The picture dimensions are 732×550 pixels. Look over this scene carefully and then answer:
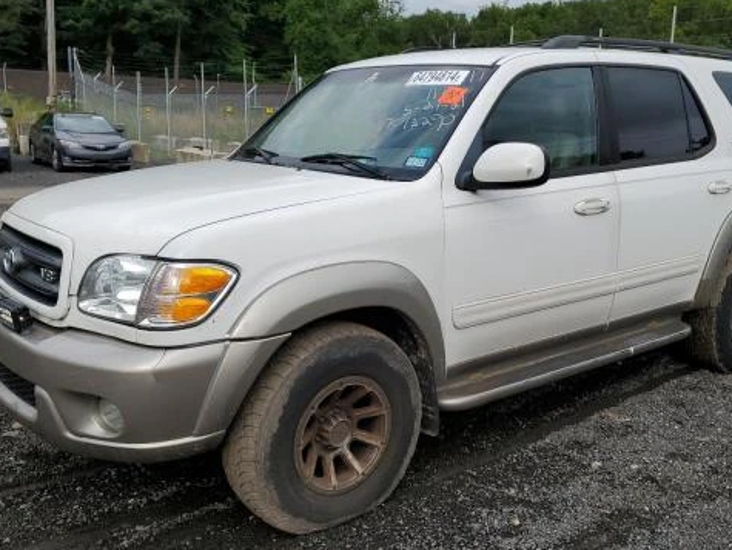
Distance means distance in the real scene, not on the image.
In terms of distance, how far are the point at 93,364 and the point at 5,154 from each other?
57.9 ft

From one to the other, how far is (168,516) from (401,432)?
1.00 meters

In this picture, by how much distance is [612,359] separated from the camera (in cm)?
416

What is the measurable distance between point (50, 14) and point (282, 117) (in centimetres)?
2618

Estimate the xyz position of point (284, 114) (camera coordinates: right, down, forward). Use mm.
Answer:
(-446, -879, 4565)

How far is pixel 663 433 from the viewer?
4212 millimetres

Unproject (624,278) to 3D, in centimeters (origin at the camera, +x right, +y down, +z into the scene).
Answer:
(131, 2, 412)

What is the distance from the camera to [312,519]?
315 cm

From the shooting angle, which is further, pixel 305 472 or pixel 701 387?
pixel 701 387

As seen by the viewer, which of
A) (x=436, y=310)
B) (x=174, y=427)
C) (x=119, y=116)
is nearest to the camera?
(x=174, y=427)

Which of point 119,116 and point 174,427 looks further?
point 119,116

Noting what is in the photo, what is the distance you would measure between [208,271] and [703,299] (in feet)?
10.2

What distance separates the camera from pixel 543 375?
12.5 feet

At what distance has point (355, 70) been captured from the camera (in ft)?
14.6

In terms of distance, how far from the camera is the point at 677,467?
381cm

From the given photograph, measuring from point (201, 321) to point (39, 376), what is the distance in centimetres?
64

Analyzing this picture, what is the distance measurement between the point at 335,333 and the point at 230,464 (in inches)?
24.0

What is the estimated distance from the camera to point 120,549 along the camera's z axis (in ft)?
10.3

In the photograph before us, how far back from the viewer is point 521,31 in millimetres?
72793

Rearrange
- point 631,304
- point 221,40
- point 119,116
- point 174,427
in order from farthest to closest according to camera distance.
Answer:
point 221,40, point 119,116, point 631,304, point 174,427

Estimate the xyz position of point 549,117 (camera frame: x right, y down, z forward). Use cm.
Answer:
(87, -74, 388)

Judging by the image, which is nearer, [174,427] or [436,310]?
[174,427]

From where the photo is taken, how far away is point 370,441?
3.30 m
